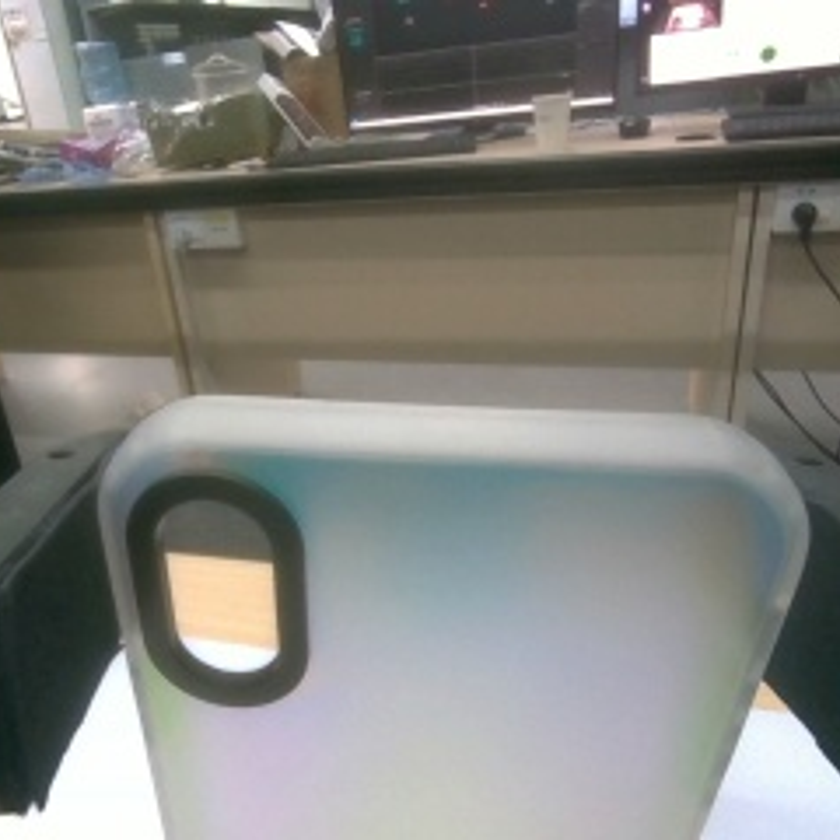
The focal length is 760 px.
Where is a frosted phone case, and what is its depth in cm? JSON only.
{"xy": [537, 579], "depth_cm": 7.5}
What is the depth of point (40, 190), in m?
1.533
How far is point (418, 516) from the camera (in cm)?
7.3
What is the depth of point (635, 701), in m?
0.081
